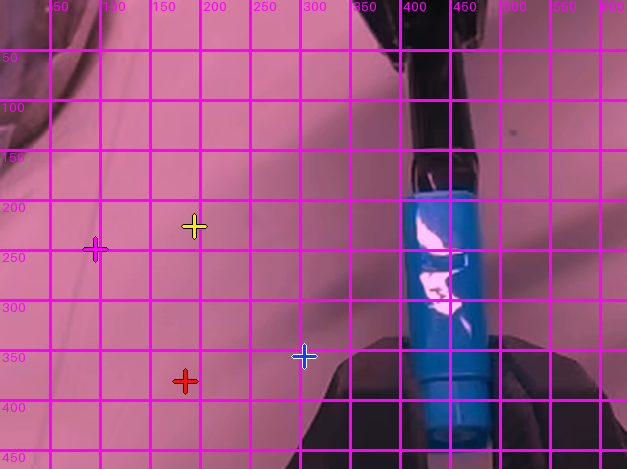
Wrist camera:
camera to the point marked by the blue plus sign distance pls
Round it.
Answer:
Depth: 23 centimetres.
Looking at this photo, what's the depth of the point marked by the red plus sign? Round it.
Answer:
I'd estimate 26 centimetres.
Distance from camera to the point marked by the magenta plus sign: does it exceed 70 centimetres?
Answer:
No
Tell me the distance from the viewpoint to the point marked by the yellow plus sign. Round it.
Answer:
Around 31 centimetres.
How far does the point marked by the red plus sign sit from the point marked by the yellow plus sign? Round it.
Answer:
It comes to 8 centimetres.
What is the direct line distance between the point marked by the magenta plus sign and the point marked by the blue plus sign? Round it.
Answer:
Around 17 centimetres.
